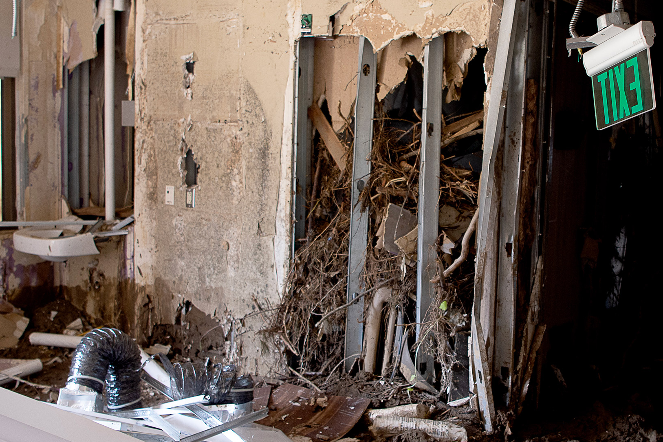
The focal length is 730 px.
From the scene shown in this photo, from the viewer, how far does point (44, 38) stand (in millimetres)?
6056

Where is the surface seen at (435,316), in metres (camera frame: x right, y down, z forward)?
(0.58, 0.53, 4.06)

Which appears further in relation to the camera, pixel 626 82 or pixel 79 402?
pixel 79 402

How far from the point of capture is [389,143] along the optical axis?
445 cm

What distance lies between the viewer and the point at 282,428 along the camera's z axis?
4.09 m

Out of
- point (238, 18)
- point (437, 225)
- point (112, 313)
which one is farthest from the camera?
point (112, 313)

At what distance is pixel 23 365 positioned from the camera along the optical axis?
17.4ft

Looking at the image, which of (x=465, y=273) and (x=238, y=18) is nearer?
(x=465, y=273)

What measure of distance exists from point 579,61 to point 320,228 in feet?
6.28

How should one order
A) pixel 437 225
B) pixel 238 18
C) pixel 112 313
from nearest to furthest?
pixel 437 225
pixel 238 18
pixel 112 313

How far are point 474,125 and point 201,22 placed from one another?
2.13m

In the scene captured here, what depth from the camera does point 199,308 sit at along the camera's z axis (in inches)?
211

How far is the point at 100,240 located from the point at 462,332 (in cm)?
304

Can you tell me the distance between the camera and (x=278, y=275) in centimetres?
486

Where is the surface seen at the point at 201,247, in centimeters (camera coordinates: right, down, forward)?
(-89, 18, 529)

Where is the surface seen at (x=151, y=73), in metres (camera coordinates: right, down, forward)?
(-1.28, -1.07, 5.50)

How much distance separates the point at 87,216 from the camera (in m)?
6.15

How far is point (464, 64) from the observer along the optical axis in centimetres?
410

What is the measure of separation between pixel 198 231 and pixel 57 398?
1.40 meters

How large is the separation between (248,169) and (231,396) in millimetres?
1656

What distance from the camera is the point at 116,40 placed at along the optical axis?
5819 mm

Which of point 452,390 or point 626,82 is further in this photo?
point 452,390

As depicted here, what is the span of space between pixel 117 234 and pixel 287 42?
2050mm
